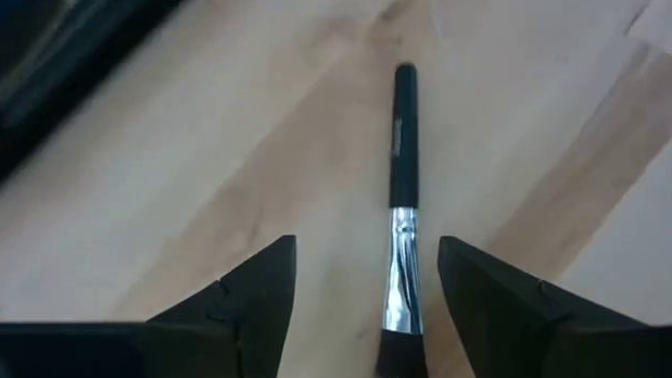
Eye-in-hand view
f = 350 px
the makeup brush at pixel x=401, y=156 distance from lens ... 15.0cm
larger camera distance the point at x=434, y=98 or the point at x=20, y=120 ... the point at x=20, y=120
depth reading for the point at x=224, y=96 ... 18.1cm
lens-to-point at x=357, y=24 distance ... 17.9cm
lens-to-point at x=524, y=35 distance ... 16.2cm
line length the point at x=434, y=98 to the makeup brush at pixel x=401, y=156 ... 3.5cm
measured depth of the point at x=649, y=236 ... 13.1cm
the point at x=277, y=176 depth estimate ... 16.4cm
